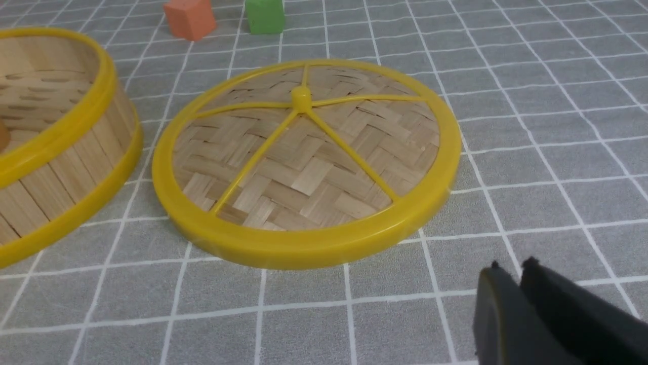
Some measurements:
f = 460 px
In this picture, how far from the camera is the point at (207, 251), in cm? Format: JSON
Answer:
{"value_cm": 28.5}
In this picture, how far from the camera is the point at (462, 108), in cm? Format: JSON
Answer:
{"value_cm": 37.8}
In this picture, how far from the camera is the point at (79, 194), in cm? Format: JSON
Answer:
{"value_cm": 30.6}
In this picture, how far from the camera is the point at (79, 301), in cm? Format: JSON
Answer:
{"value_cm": 26.8}
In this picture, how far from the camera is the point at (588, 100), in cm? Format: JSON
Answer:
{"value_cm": 37.2}
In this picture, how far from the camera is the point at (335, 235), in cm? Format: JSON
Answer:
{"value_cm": 26.6}
